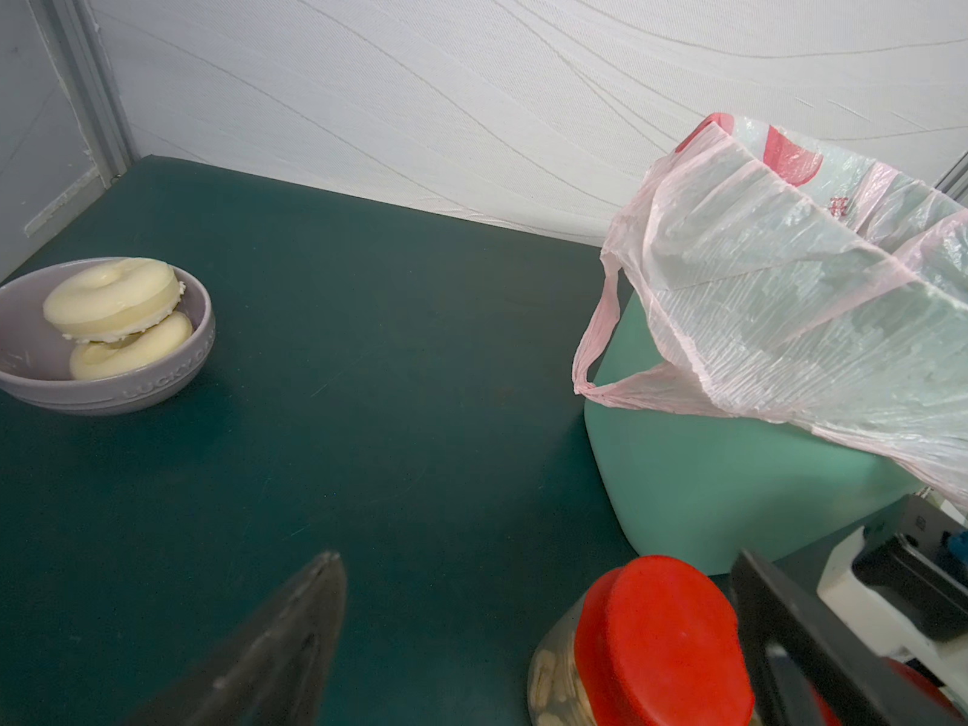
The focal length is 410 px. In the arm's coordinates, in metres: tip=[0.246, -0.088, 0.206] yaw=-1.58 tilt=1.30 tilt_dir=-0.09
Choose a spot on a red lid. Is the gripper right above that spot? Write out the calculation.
Red lid: pixel (657, 646)
Going straight down, the gripper lands at: (435, 719)
Error right in the picture ≈ 0.069 m
Error up in the picture ≈ 0.007 m
Picture right, in the arm's axes = (cos(yaw), sin(yaw)) = (cos(-1.58), sin(-1.58)) = (-0.009, -1.000)
Picture up, in the arm's axes = (-sin(yaw), cos(yaw)) = (1.000, -0.009)
Move = error right × picture right + error up × picture up = 0.069 × (-0.009, -1.000) + 0.007 × (1.000, -0.009) = (0.006, -0.069) m
New position = tip + move = (0.246, -0.088) + (0.006, -0.069) = (0.252, -0.157) m
Length of the move = √(0.006² + (-0.069)²) = 0.069 m
Lined up (within 0.02 m)? 0.069 ≥ 0.02, so no
